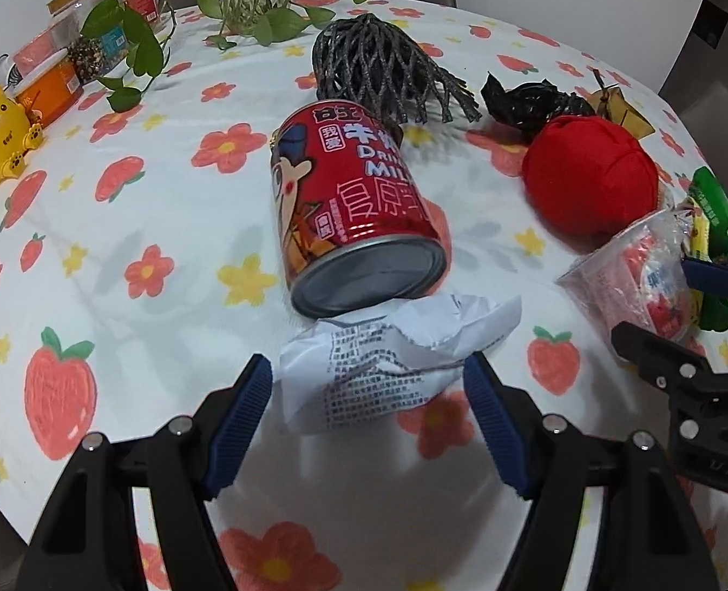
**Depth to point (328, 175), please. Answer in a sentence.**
The picture puts point (328, 175) at a depth of 0.115 m.

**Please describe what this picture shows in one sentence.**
A black gripper reaches toward a crumpled piece of printed white paper beside a red can, with a red ball, plastic packaging, green leaves and other items on a table covered with a floral and strawberry-patterned cloth.

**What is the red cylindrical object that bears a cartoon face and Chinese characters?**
It is a can of milk drink.

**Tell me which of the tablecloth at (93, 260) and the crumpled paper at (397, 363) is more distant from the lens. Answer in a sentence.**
Comparing how far the tablecloth at (93, 260) and the crumpled paper at (397, 363) are from the camera, the farther is the tablecloth.

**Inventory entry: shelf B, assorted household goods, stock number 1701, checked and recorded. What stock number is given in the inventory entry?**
The stock number given in the entry is 1701.

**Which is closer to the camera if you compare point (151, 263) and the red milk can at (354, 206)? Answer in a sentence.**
Depth-wise, of point (151, 263) and the red milk can at (354, 206), the nearer is the red milk can at (354, 206).

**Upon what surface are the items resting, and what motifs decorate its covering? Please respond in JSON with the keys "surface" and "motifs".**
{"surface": "table covered with a white tablecloth", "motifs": ["flowers", "strawberries"]}

